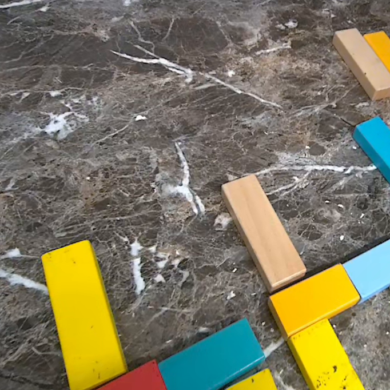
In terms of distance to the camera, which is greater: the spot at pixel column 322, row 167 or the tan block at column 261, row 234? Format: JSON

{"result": "spot at pixel column 322, row 167"}

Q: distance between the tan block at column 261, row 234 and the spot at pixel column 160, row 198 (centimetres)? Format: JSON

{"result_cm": 8.6}

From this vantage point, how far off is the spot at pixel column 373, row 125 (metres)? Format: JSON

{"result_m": 0.337}

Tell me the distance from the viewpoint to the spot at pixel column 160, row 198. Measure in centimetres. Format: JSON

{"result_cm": 32.4}

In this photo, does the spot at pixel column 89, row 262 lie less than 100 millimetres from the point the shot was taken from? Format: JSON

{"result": false}

